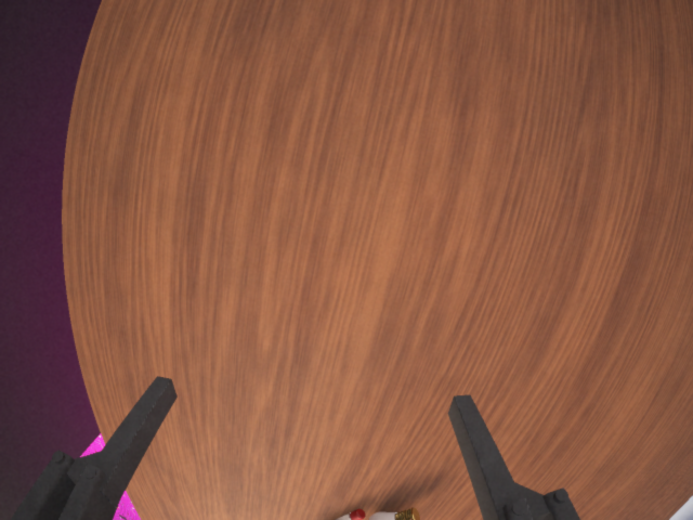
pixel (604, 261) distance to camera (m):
0.128
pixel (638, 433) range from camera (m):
0.161
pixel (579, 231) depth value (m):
0.125
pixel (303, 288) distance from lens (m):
0.142
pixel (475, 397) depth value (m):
0.152
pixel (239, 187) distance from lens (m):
0.131
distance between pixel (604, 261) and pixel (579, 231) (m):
0.026
